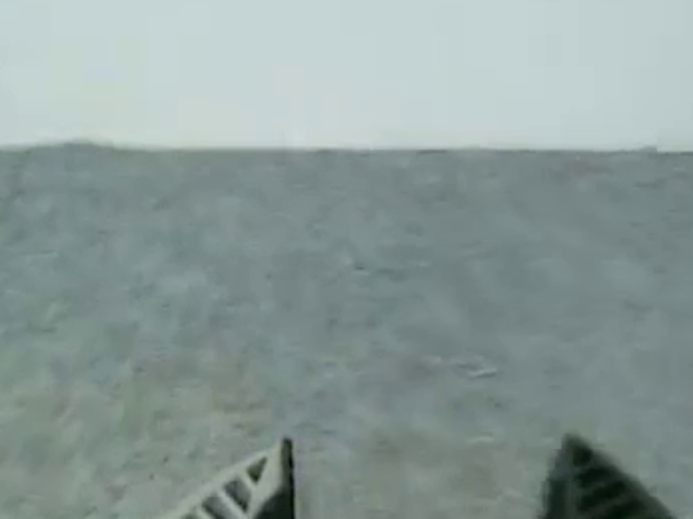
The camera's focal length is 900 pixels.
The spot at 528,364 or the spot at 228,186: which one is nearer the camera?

the spot at 528,364

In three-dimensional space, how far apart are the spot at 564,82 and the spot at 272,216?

18.0 cm

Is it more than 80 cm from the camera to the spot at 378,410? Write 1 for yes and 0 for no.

0

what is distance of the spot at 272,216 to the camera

45.9 cm

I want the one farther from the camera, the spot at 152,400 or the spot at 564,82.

the spot at 564,82

